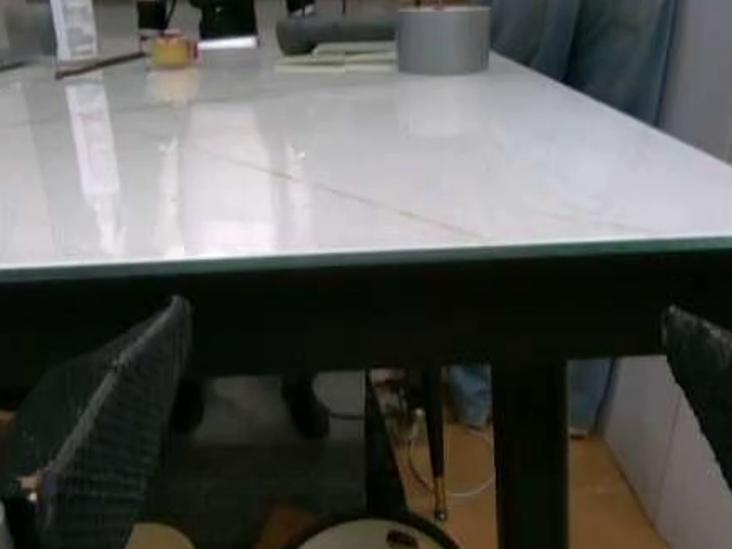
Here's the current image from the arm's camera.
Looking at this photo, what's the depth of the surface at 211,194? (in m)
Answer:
0.266
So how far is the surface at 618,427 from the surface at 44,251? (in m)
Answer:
1.308
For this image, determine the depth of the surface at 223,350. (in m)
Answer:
0.213
